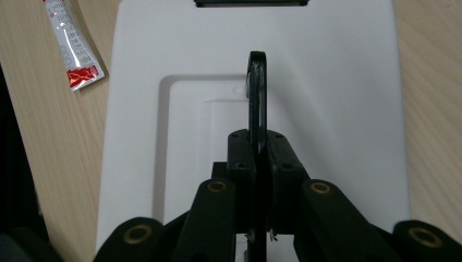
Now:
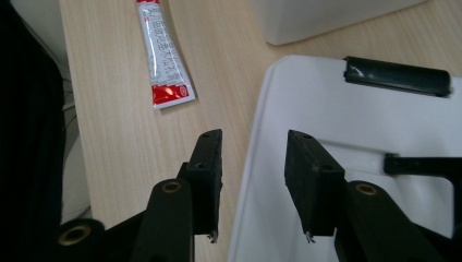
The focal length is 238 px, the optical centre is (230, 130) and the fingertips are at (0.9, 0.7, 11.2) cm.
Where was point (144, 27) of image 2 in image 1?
[52, 23]
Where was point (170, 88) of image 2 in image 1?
[82, 71]
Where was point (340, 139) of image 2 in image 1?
[203, 71]
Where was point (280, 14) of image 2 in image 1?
out of view
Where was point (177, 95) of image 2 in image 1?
[89, 75]
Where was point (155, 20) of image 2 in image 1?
[59, 14]
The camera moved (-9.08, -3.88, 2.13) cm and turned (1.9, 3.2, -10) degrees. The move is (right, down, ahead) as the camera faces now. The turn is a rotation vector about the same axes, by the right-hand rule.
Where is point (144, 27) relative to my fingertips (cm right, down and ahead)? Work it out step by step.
Same point in image 1: (52, 23)
Lens distortion: small
With the camera's turn undone = (52, 23) rotated by (-1.9, -3.2, 10) degrees = (55, -3)
Parallax in x = 55 - 144 = -89 px
Pixels from centre = 55 - 230 = -175 px
Depth = (focal length * move right - pixels from centre * move ahead) / parallax = (238 * (-9.08) - (-175) * 2.13) / (-89) = (-2161.04 - (-372.75)) / (-89) = -1788.29 / (-89) = 20.1 cm
Right of the camera ≈ -7.4 cm
Down from the camera ≈ -8.8 cm
From the fingertips = (right, down, depth) - fingertips = (-7.4, -8.8, 20.1) - (0.9, 0.7, 11.2) = (-8.3, -9.5, 8.9) cm
Would closing now pinch that exact spot? no
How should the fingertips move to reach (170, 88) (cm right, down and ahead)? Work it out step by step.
Same point in image 1: (82, 71)
Lens distortion: small
With the camera's turn undone = (82, 71) rotated by (-1.9, -3.2, 10) degrees = (77, 51)
Parallax in x = 77 - 170 = -93 px
Pixels from centre = 77 - 230 = -153 px
Depth = (focal length * move right - pixels from centre * move ahead) / parallax = (238 * (-9.08) - (-153) * 2.13) / (-93) = (-2161.04 - (-325.89)) / (-93) = -1835.15 / (-93) = 19.7 cm
Right of the camera = (x - centre x) * depth / focal length = (170 - 230) * 19.7 / 238 = -5.0 cm
Down from the camera = (y - centre y) * depth / focal length = (88 - 130) * 19.7 / 238 = -3.5 cm
From the fingertips = (right, down, depth) - fingertips = (-5.0, -3.5, 19.7) - (0.9, 0.7, 11.2) = (-5.9, -4.2, 8.5) cm
Would closing now pinch that exact spot? no
